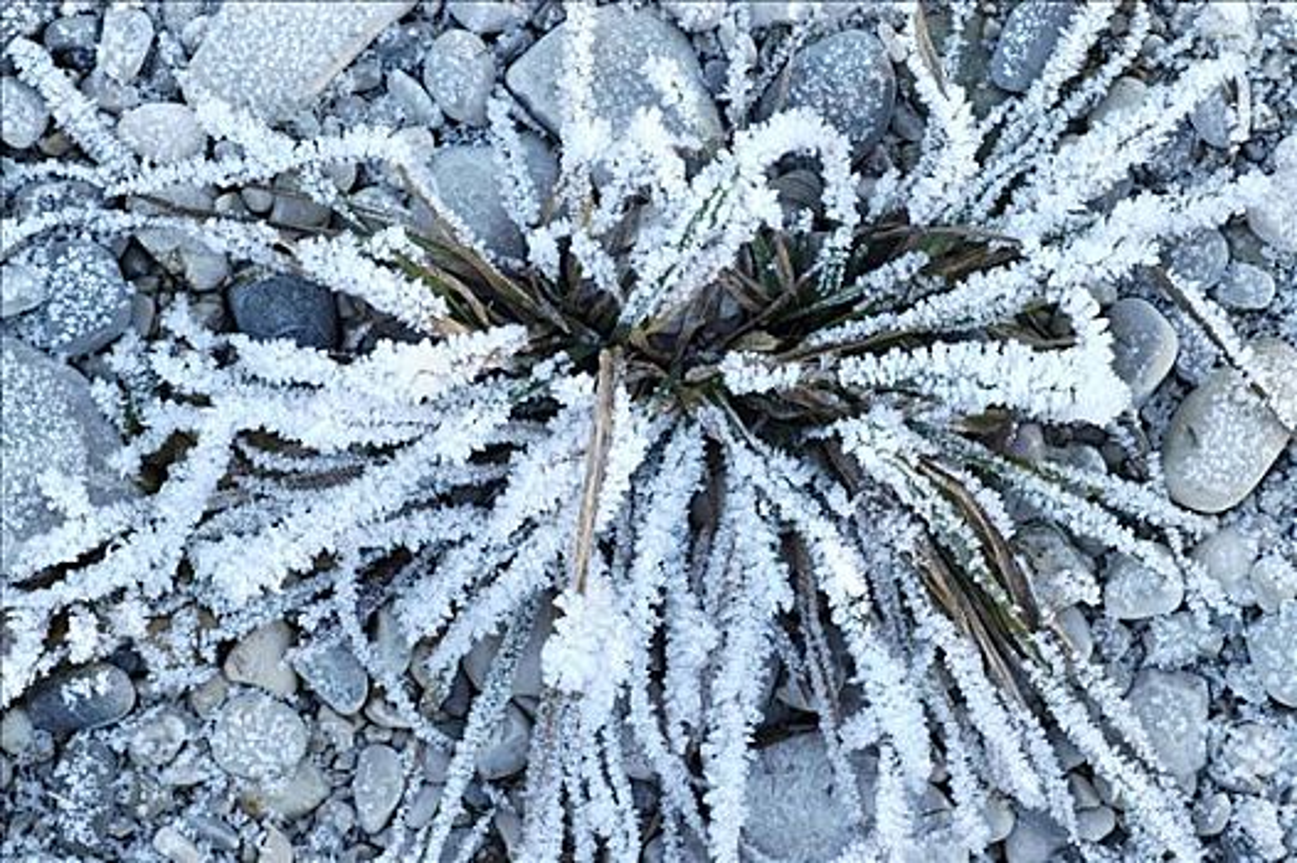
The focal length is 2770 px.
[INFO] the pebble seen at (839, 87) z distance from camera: 93 cm.
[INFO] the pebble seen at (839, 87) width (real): 4 cm.
